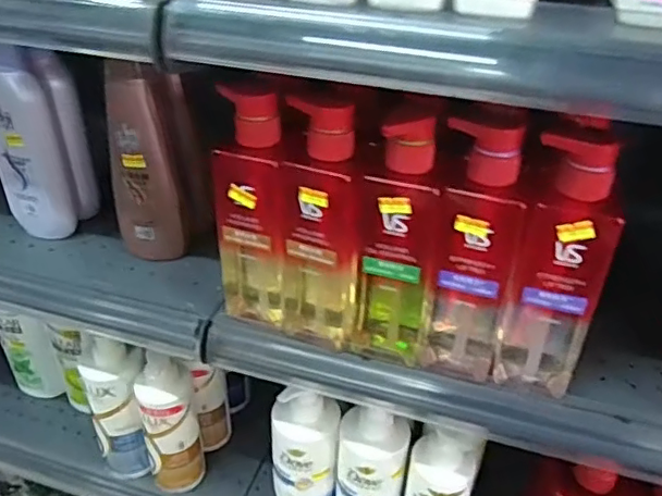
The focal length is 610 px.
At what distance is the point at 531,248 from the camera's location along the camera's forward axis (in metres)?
0.43

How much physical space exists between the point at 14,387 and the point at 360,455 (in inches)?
23.14

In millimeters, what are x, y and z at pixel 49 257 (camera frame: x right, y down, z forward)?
(-304, 10, 656)

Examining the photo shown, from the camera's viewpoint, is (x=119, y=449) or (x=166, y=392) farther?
(x=119, y=449)

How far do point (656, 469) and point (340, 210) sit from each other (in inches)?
13.35

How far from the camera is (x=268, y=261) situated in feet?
1.70

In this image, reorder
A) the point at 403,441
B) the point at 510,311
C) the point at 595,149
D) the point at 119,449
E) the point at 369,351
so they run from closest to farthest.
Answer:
the point at 595,149 → the point at 510,311 → the point at 369,351 → the point at 403,441 → the point at 119,449

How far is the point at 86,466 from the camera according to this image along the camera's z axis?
883 millimetres

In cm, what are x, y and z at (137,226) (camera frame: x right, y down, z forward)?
(-19.7, -2.2, 62.1)

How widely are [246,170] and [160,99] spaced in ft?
0.54

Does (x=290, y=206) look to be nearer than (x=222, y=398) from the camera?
Yes

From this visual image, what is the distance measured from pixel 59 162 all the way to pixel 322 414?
38.2cm

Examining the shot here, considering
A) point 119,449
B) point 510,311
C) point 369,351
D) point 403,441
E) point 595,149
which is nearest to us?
point 595,149

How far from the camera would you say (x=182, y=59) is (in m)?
0.41

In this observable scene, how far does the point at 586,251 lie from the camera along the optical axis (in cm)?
42.4

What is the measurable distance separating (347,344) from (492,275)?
149 millimetres

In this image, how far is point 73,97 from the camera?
0.63 metres

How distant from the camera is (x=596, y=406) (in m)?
0.50

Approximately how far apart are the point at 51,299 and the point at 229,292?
0.20 metres

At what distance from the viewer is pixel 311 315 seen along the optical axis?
56.4cm

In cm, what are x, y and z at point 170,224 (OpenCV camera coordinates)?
(-16.4, -2.4, 62.0)

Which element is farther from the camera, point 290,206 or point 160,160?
point 160,160

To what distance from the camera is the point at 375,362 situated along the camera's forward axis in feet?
1.78
